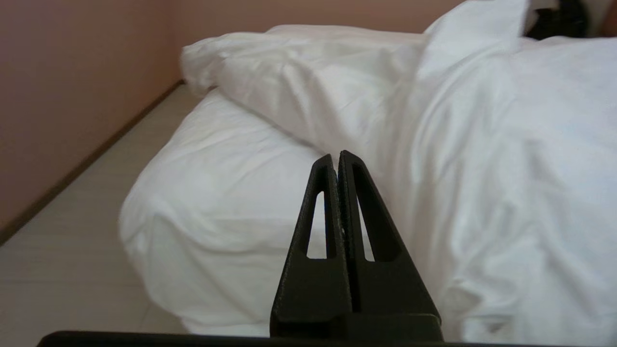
greater camera distance (the spot at pixel (167,121), the spot at pixel (35,239)):
The spot at pixel (167,121).
d(the spot at pixel (451,201), the spot at pixel (471,184)):
27 mm.
camera range gap the spot at pixel (176,40) over the spot at pixel (471,184):
2000 mm.
the spot at pixel (176,40) → the spot at pixel (453,176) length:
2513 mm.
